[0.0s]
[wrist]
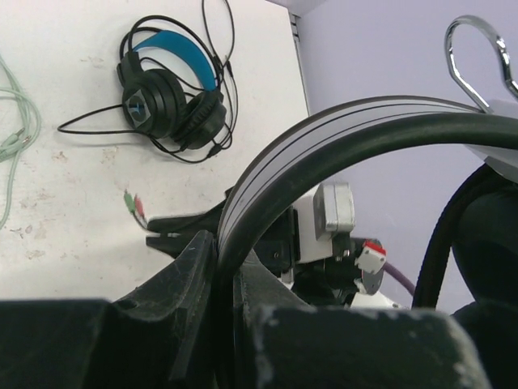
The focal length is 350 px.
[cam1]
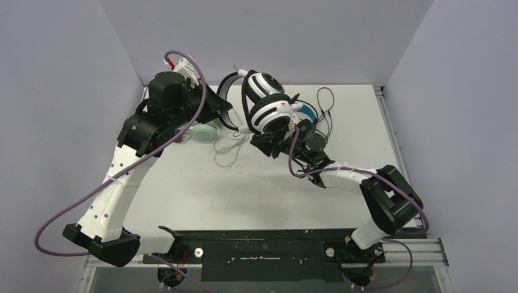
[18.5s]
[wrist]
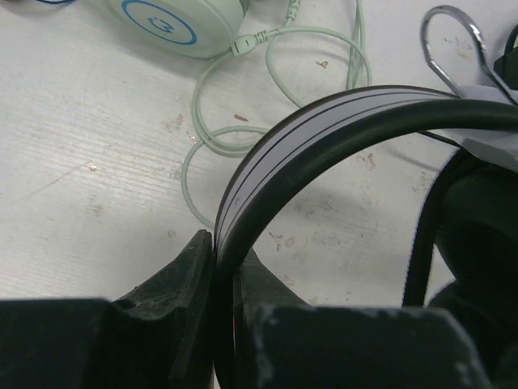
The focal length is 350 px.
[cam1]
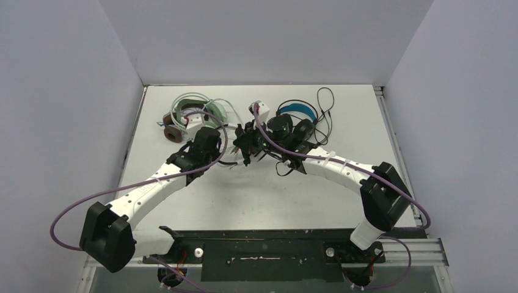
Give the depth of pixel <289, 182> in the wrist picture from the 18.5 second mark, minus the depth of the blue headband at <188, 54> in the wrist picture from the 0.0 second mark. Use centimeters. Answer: -52.0 cm
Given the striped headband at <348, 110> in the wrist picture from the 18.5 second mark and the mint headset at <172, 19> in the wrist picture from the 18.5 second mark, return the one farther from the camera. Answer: the mint headset
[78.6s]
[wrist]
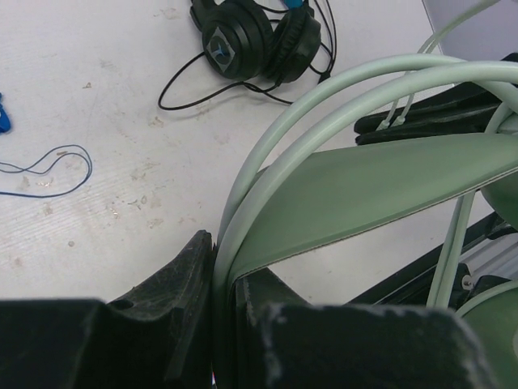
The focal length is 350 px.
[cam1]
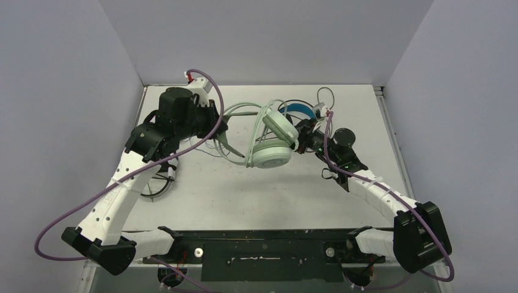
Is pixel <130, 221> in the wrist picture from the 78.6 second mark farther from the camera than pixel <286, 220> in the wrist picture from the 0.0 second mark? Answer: yes
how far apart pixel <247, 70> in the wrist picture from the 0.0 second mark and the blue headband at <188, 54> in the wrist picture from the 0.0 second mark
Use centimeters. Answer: 16.8 cm
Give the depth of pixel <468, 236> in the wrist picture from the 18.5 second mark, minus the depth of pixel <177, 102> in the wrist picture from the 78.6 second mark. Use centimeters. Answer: -32.4 cm
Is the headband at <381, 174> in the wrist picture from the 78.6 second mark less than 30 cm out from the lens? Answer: yes
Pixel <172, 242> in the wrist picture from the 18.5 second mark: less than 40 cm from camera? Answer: yes
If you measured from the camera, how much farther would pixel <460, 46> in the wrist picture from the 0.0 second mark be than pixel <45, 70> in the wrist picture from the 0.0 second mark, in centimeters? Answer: 23.2 cm
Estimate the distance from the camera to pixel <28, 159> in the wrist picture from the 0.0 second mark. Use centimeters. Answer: 43.7 cm
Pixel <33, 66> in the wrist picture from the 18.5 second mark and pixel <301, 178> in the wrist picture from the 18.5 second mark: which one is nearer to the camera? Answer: pixel <301, 178> in the wrist picture from the 18.5 second mark
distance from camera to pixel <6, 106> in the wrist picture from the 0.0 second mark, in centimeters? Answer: 42.7 cm
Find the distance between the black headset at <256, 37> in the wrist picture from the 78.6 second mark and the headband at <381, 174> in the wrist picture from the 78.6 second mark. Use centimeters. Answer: 36.7 cm
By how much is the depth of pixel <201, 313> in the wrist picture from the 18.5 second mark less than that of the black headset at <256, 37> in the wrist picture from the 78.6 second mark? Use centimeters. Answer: 35.1 cm
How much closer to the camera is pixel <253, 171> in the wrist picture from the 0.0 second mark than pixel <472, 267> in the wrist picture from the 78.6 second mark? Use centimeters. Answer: 56.9 cm
